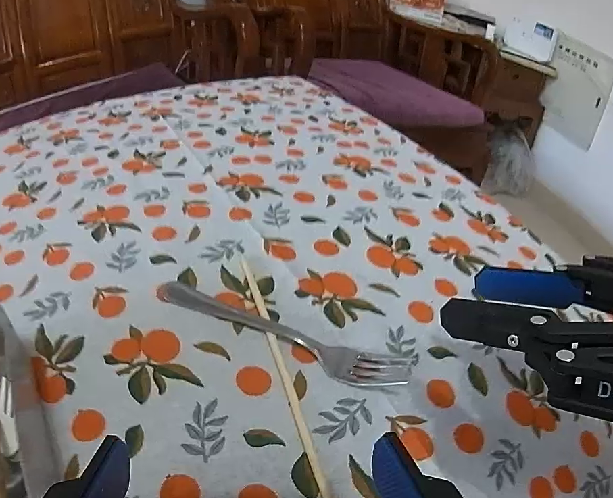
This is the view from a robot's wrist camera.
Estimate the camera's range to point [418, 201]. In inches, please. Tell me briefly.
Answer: Around 16.9 inches.
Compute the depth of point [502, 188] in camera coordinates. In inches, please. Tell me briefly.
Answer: Around 64.3 inches.
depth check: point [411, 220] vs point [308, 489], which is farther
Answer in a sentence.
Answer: It's point [411, 220].
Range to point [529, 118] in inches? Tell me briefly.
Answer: Somewhere near 60.3 inches.
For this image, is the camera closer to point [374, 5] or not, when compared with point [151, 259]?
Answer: no
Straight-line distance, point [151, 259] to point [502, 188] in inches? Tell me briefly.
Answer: Roughly 65.4 inches.
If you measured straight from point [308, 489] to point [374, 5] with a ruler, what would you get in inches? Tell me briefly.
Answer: Roughly 65.7 inches.
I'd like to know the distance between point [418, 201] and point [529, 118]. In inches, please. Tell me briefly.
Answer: Just about 58.4 inches.
